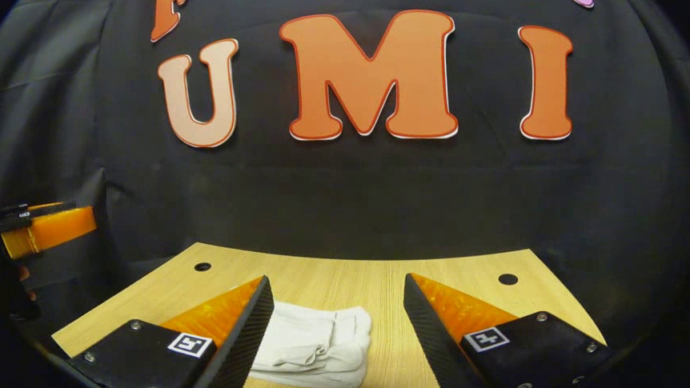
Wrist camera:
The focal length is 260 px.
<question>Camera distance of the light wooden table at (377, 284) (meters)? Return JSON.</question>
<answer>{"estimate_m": 0.596}</answer>
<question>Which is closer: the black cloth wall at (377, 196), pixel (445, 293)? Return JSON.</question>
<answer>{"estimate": "pixel (445, 293)"}</answer>
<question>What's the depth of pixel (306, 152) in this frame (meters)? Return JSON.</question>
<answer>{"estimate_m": 0.566}</answer>
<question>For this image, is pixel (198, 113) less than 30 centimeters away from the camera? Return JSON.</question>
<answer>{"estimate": false}</answer>
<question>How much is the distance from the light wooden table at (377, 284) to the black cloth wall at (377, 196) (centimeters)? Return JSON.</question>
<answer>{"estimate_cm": 24.8}</answer>
